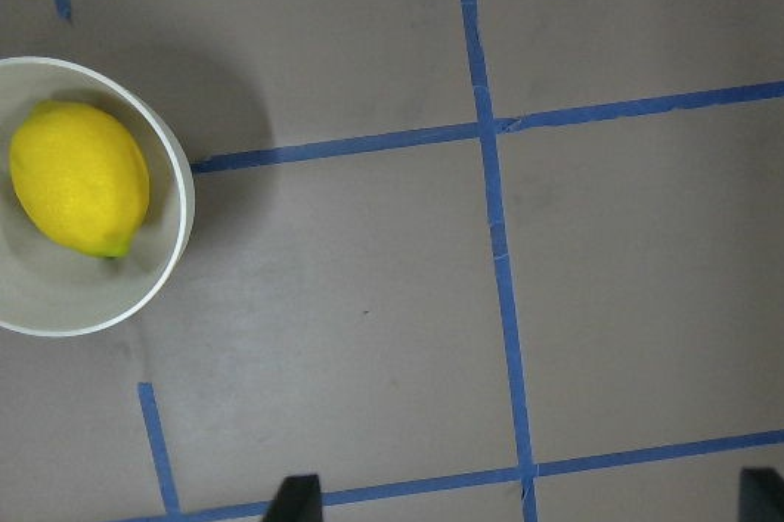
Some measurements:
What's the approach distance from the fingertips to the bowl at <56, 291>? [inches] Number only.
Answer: 9.8
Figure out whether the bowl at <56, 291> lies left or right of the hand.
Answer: left
